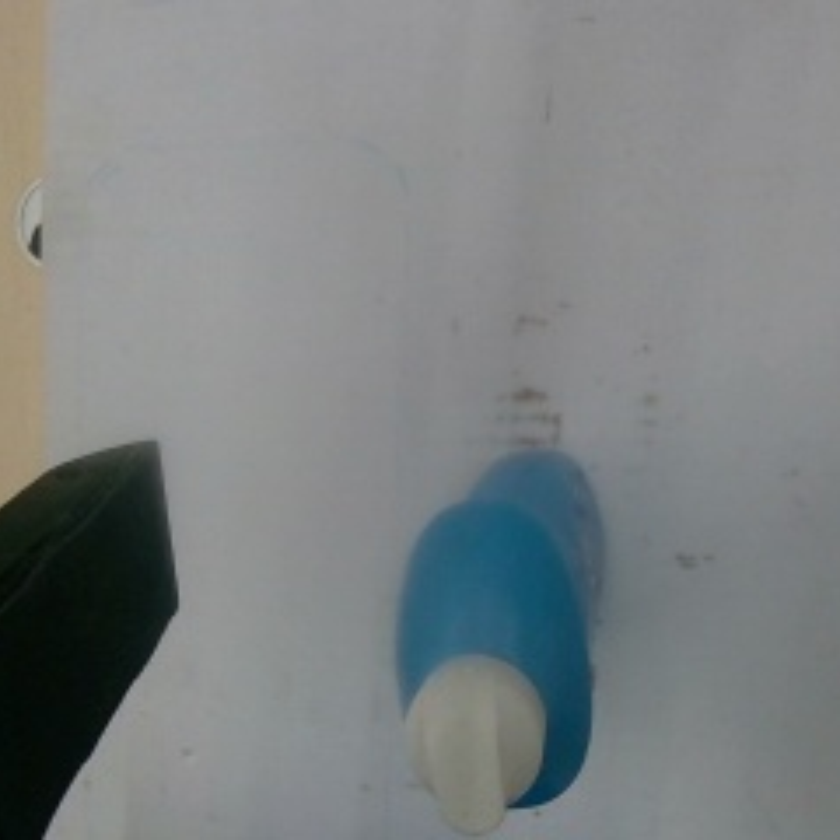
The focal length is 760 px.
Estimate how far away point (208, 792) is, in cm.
40.8
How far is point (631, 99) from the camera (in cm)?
33.3
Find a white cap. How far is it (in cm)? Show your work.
Position in the image: (477, 715)
Edge pixels: (427, 787), (531, 683)
Size in pixels = √((531 − 427)² + (787 − 683)²) = 147 px
Actual size ≈ 3.3 cm
Depth = focal length × actual size / size in pixels = 760 × 3.3 / 147 = 17.1 cm
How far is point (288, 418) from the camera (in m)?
0.38
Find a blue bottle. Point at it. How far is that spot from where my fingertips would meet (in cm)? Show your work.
Where the fingertips would meet: pixel (502, 470), depth ≈ 11.4 cm
Blue bottle: pixel (505, 554), depth ≈ 20.2 cm
Forward = object depth − fingertip depth = 20.2 − 11.4 = 8.8 cm
Right of the fingertips ≈ 0.8 cm
Down from the fingertips ≈ 2.8 cm
Total distance = √(forward² + right² + down²) = √(8.8² + 0.8² + 2.8²) = 9.3 cm
